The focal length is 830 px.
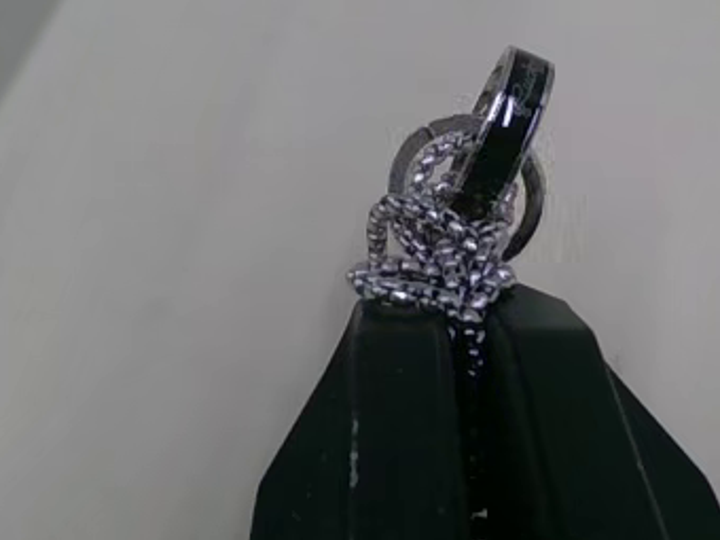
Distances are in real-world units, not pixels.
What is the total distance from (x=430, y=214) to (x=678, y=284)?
0.065 m

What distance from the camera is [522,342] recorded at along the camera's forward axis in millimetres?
74

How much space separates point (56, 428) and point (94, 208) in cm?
3.8

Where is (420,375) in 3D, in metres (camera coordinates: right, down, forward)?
(0.005, 0.009, 0.071)

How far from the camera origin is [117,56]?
16.4cm

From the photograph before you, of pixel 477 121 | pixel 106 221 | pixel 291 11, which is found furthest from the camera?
pixel 291 11

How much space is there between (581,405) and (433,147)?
0.128 feet

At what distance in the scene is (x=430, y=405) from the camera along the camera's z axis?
0.068 meters

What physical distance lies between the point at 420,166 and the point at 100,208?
0.071 m

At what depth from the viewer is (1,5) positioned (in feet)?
0.561

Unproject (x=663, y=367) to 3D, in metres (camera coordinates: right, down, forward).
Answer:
(0.048, 0.015, 0.131)

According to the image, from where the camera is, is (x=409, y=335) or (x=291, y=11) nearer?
(x=409, y=335)

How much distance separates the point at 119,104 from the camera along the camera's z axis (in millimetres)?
156

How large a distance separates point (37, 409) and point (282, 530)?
7.9cm

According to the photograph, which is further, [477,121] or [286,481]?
[477,121]

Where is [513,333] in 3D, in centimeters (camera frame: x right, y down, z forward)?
(1.4, 0.6, 7.5)

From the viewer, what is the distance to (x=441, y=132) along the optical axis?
9.7cm

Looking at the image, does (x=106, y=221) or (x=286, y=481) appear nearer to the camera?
(x=286, y=481)

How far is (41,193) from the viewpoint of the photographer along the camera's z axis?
0.147 m

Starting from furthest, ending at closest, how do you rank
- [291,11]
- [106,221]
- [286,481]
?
[291,11], [106,221], [286,481]

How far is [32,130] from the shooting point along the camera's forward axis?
6.07 inches

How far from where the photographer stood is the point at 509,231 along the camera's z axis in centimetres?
9.6

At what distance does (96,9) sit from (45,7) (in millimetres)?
11
